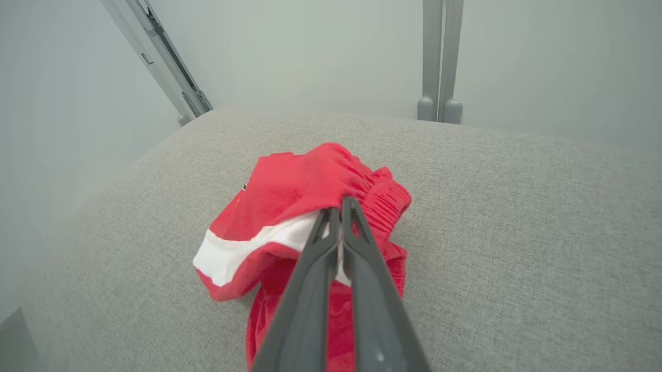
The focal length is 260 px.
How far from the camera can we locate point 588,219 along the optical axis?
0.685ft

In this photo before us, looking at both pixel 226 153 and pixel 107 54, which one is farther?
pixel 107 54

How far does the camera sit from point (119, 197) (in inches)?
16.31

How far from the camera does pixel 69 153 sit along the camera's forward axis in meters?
0.701

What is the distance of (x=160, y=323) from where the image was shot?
0.241 metres

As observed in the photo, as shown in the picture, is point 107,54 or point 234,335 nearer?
point 234,335

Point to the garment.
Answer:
[289,196]

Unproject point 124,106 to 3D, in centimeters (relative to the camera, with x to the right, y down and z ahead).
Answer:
(-64.5, -25.0, 78.9)

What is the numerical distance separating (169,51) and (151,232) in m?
1.038

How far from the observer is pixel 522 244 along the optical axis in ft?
0.677

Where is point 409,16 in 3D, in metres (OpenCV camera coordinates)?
(0.172, -0.362, 0.536)

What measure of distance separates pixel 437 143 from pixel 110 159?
954 millimetres

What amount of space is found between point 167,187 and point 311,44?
1.783 feet

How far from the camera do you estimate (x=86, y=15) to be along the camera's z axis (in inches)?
25.86

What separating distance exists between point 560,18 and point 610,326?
502 millimetres

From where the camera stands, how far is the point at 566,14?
40.2 centimetres

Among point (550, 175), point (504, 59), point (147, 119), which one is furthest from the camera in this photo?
point (147, 119)

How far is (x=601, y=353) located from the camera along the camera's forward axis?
5.83 inches
